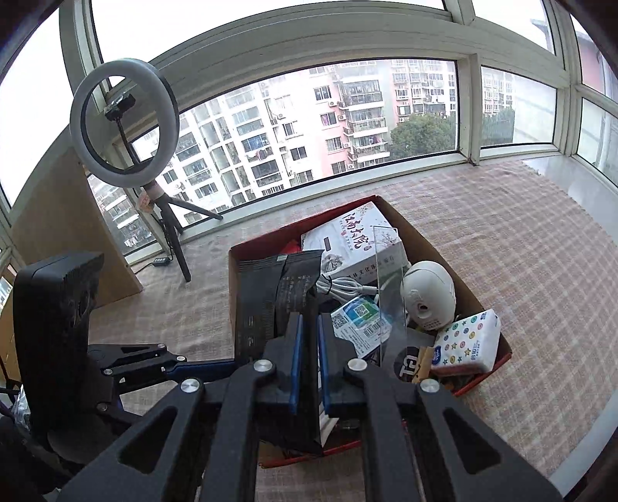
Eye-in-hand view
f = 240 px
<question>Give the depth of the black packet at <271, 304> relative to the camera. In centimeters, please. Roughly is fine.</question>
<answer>roughly 15 centimeters</answer>
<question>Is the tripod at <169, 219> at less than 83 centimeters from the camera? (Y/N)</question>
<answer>Y</answer>
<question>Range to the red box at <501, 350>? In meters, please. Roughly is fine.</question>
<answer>roughly 0.16 meters</answer>
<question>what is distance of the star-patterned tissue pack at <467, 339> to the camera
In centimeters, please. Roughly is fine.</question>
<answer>roughly 17 centimeters</answer>
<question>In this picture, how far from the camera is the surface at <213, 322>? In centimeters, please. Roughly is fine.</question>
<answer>roughly 37 centimeters</answer>
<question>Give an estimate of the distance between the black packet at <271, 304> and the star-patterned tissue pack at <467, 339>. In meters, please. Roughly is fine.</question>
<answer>roughly 0.17 meters</answer>
